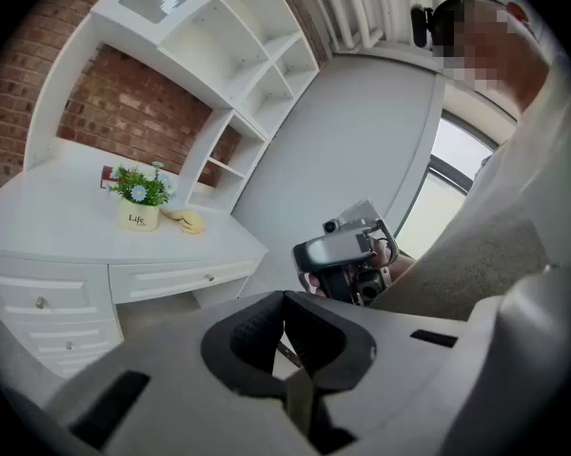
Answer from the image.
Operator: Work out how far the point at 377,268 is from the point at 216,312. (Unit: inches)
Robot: 7.2
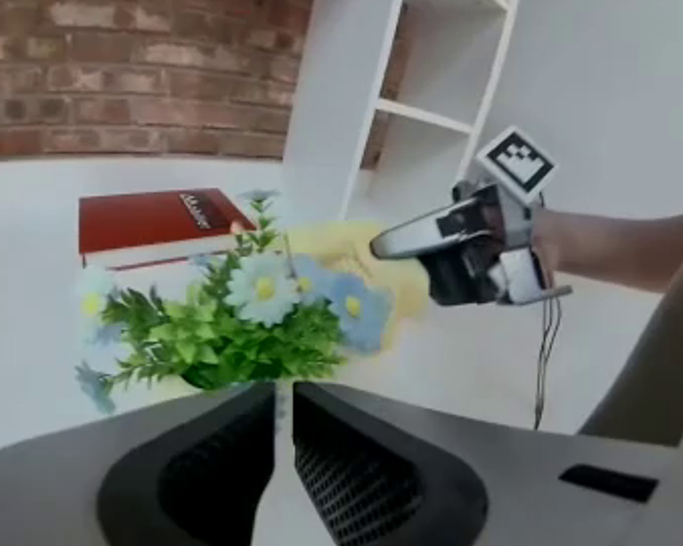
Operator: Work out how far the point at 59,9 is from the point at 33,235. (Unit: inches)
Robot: 15.9
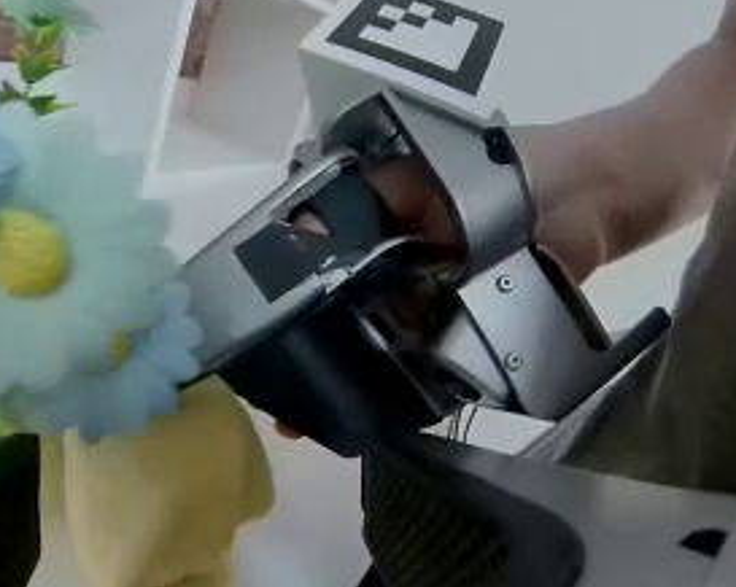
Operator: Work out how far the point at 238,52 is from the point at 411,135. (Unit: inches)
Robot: 24.0
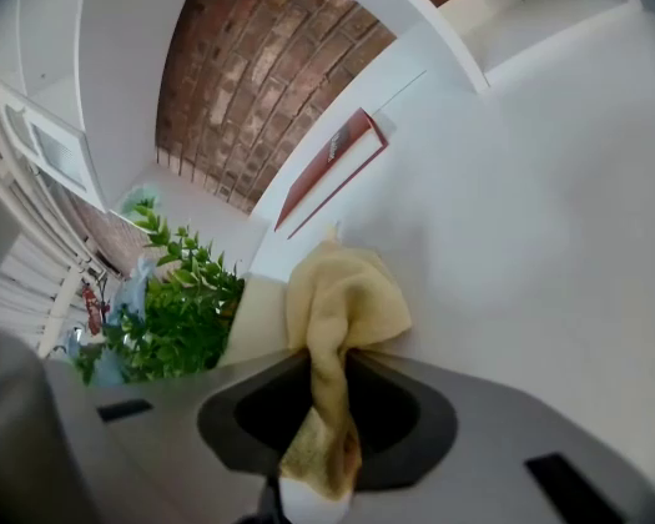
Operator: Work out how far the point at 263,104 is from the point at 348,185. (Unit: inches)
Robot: 15.7
